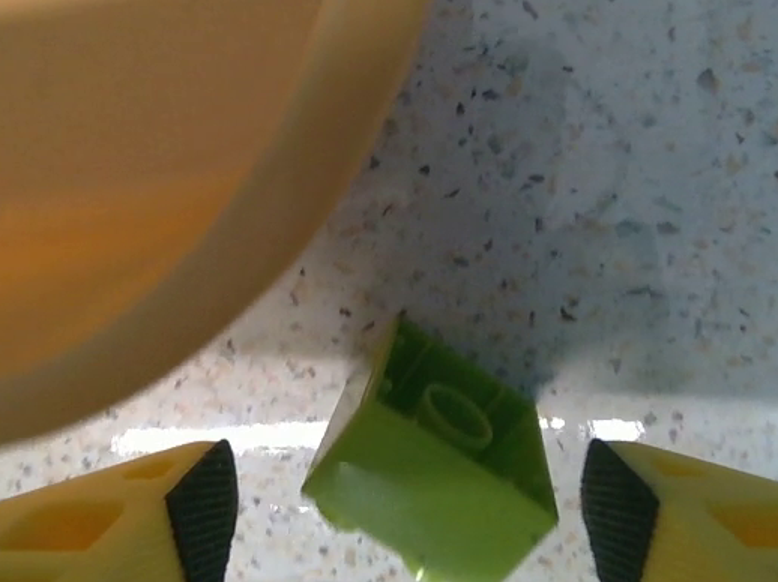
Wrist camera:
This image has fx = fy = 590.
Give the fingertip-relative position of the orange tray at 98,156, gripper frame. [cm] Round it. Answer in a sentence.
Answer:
Shift 6cm to the left, 4cm up and 3cm forward.
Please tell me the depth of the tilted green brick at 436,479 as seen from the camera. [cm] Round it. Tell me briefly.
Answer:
About 8cm from the camera.
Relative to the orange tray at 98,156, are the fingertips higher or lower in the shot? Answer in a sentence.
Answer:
The fingertips are lower in the shot.
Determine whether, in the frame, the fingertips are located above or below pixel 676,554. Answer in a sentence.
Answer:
The fingertips appear above pixel 676,554 in the frame.
